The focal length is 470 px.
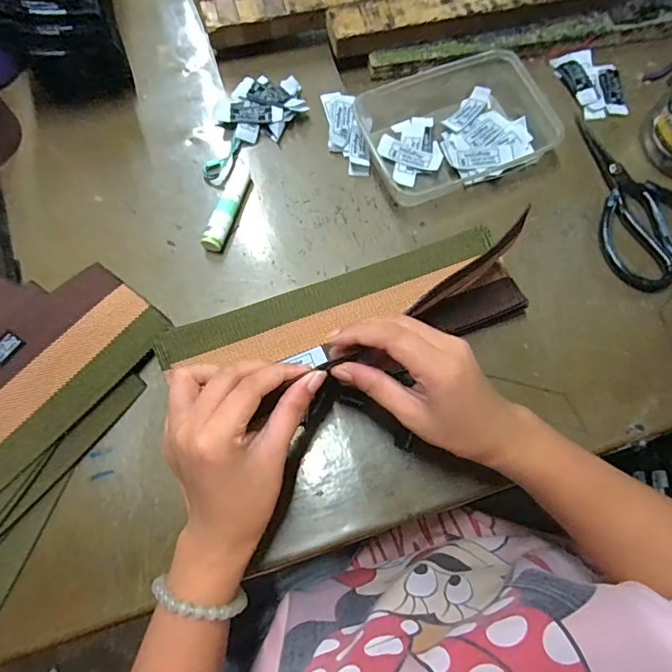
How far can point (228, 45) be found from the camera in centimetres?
47.7

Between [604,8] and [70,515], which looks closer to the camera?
[70,515]

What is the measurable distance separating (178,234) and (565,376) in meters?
0.361

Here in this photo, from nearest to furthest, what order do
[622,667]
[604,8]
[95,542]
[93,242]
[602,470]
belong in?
1. [622,667]
2. [602,470]
3. [95,542]
4. [93,242]
5. [604,8]

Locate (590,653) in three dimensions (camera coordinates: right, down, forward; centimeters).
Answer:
(11.7, 14.6, 20.9)

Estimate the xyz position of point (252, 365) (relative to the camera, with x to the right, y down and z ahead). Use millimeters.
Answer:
(-51, 18, 289)

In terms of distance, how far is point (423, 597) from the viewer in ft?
1.077

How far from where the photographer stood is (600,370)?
0.396 metres

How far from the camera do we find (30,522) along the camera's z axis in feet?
1.170

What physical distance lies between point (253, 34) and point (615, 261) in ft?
1.330

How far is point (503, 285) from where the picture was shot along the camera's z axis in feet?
1.309

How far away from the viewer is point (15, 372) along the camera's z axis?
350mm

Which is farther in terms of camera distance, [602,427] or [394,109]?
[394,109]

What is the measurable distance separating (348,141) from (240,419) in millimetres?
306

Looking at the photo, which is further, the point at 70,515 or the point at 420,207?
the point at 420,207

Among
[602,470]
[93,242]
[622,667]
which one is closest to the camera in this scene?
[622,667]

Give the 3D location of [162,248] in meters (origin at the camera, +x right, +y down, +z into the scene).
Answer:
(-0.154, -0.077, 0.429)

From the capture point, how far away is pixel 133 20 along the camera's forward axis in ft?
1.678

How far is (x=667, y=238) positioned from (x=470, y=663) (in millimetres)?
397

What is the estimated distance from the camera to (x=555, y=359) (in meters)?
0.398

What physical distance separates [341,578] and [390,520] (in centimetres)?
11.6

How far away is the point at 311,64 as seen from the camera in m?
0.501

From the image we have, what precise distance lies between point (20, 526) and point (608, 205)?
0.564 meters
